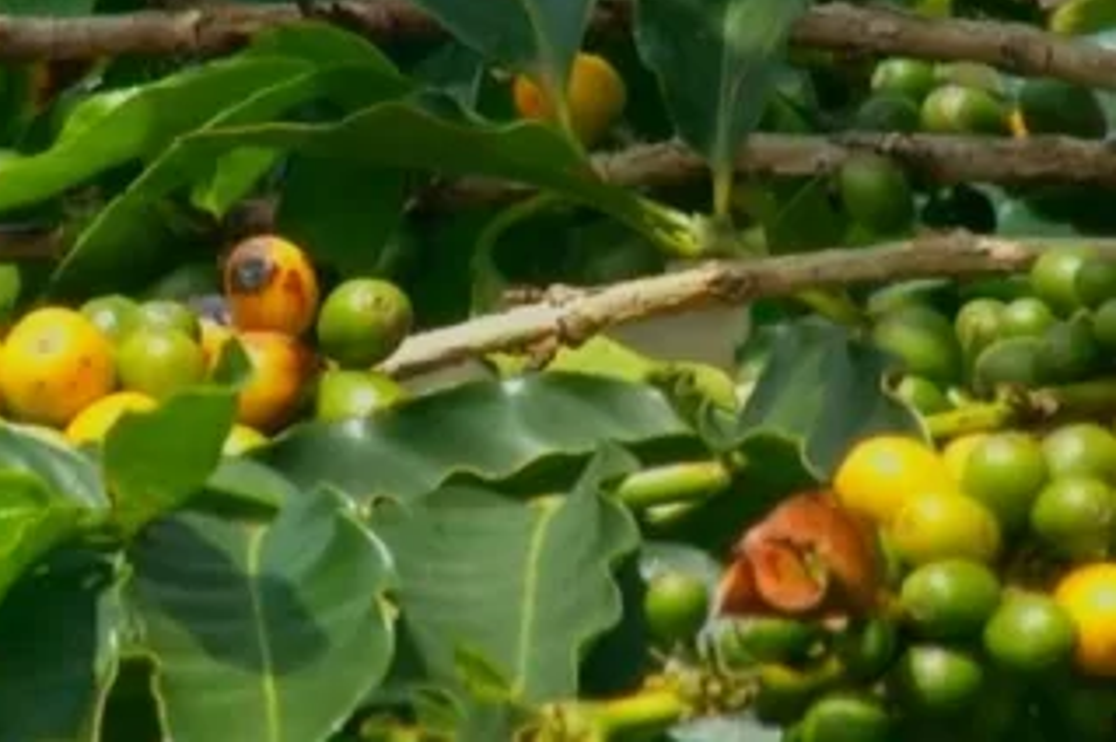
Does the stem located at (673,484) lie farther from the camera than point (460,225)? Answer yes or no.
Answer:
No
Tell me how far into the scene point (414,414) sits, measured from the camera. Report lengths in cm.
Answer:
79.7
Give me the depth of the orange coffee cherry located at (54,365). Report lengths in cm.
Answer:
80.9
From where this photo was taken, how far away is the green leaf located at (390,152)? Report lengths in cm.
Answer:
82.7
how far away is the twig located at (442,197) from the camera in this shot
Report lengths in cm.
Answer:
91.3
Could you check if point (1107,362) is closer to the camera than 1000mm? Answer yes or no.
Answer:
Yes
